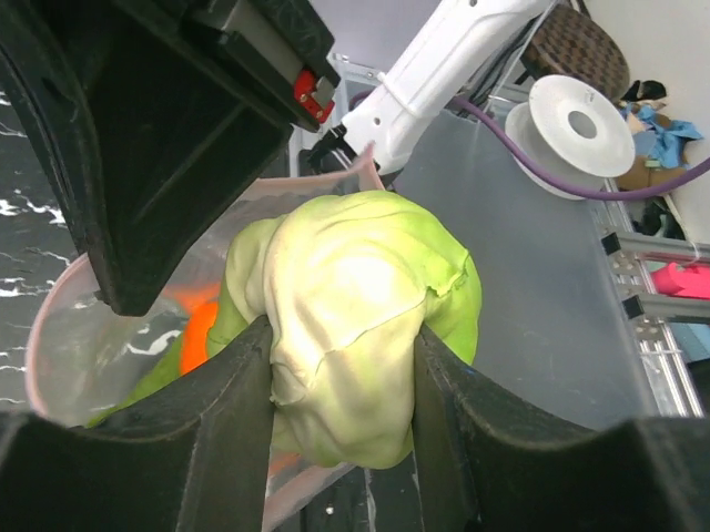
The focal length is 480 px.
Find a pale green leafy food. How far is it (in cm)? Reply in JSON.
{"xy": [353, 288], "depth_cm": 12.4}
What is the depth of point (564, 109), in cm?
75.3
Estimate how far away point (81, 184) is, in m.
0.12
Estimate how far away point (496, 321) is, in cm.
61.6
